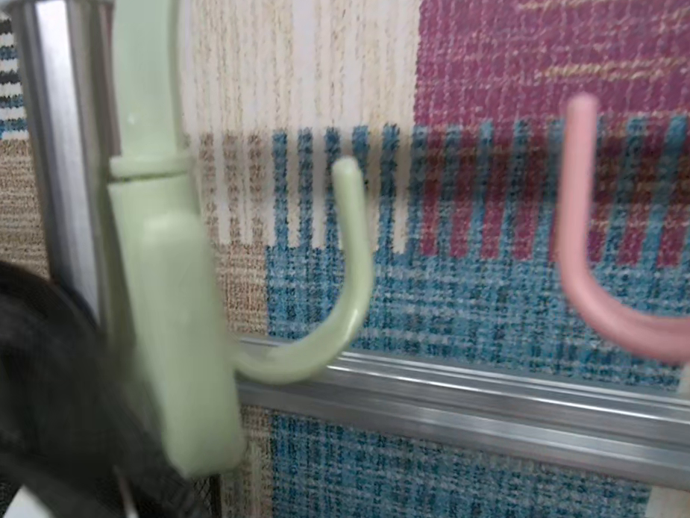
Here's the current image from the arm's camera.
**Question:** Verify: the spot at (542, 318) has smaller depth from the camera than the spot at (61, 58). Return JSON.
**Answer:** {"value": false}

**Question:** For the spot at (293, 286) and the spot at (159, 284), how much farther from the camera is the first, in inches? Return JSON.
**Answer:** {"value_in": 8.4}

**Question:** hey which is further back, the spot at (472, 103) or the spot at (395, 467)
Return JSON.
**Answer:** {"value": "spot at (395, 467)"}

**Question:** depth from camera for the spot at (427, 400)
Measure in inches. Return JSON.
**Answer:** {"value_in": 10.5}

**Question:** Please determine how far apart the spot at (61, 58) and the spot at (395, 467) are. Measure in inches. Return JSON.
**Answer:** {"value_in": 11.6}

